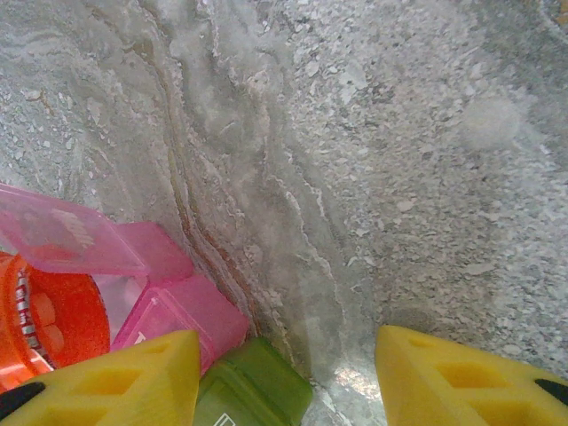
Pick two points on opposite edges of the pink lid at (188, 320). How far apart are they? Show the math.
Actual span ≈ 3.3 cm
Edge pixels: (134, 306), (244, 336)
Apparent span = √((244 − 134)² + (336 − 306)²) = 114 px
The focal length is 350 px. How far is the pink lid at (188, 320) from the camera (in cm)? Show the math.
Distance = focal length × actual span / apparent span = 350 × 3.3 / 114 = 10.1 cm
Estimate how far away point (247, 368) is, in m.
0.092
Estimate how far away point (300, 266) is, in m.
0.104
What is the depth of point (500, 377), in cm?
6.5
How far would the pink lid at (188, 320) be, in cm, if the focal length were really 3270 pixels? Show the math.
Distance = focal length × actual span / apparent span = 3270 × 3.3 / 114 = 94.7 cm
